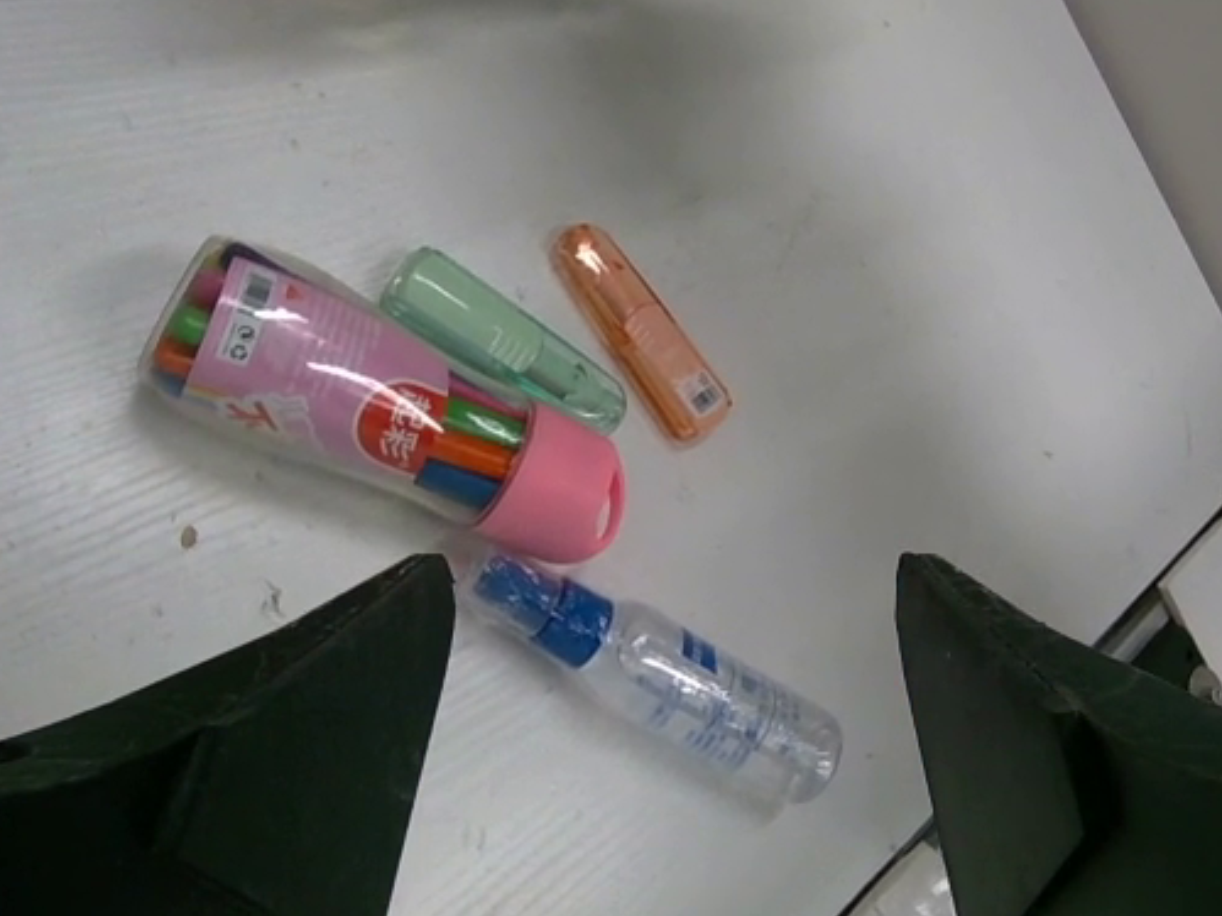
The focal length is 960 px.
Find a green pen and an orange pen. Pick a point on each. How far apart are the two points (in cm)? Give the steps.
Green pen: pixel (478, 420), depth ≈ 26.4 cm
Orange pen: pixel (642, 336), depth ≈ 33.3 cm
Gap in the image plane ≈ 5.2 cm
Depth gap = 33.3 - 26.4 = 6.9 cm
Distance = sqrt(gap in the image plane^2 + depth gap^2) = sqrt(5.2^2 + 6.9^2) = 8.6 cm
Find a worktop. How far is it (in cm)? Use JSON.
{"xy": [944, 187], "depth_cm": 46.9}
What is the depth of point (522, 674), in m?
0.29
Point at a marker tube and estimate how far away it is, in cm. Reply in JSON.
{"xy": [383, 417], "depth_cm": 24.9}
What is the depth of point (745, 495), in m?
0.35
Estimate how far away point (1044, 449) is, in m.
0.46
